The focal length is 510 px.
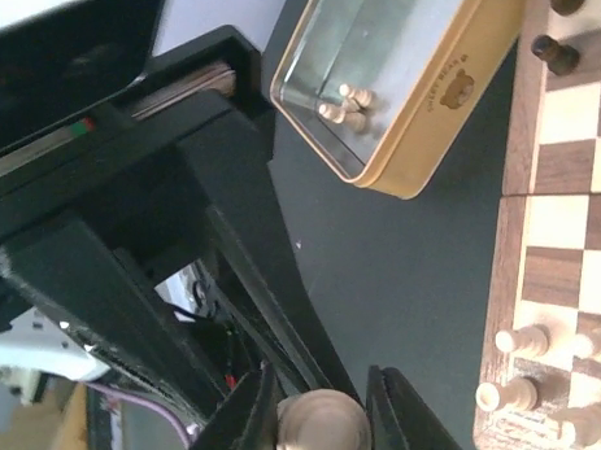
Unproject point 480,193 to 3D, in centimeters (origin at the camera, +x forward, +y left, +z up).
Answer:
(33.3, -11.9, 2.1)

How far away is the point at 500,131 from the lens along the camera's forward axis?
1.077 ft

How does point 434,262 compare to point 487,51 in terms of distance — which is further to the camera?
point 434,262

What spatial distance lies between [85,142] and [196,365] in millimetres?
57

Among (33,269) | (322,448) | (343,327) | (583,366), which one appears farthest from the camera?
(343,327)

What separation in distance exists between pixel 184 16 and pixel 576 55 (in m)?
0.519

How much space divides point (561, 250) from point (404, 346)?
14.6cm

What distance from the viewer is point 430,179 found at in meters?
0.372

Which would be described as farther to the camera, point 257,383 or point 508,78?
point 508,78

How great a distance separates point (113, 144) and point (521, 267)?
22.9 centimetres

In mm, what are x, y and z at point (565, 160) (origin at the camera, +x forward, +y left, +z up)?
(262, -139, 34)

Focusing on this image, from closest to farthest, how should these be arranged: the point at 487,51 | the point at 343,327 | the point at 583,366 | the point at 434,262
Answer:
the point at 583,366, the point at 487,51, the point at 434,262, the point at 343,327

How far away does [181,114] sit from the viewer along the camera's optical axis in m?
0.126

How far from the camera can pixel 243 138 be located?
0.129 meters

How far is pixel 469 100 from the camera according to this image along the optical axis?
34.3cm

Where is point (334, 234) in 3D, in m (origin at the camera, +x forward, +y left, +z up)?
(0.456, -0.030, -0.008)

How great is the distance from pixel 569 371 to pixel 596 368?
0.013 meters

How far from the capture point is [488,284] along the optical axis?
31.7cm

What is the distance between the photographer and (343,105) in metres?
0.437

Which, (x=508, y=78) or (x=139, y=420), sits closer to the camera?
(x=508, y=78)

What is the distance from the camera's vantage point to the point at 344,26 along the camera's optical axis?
476 millimetres

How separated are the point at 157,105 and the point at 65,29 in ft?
0.201

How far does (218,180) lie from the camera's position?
4.77 inches
